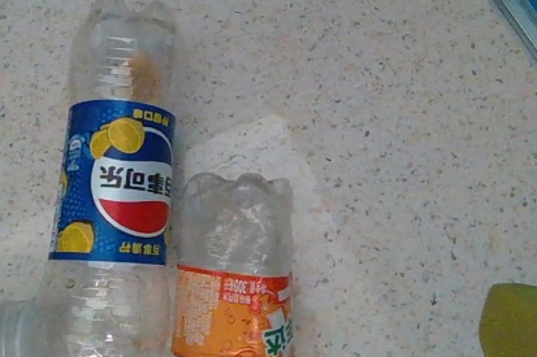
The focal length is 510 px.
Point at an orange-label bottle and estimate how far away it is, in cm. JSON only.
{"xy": [234, 318], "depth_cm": 22.1}
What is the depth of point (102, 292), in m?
0.227
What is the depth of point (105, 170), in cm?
23.8
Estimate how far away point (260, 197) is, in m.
0.231
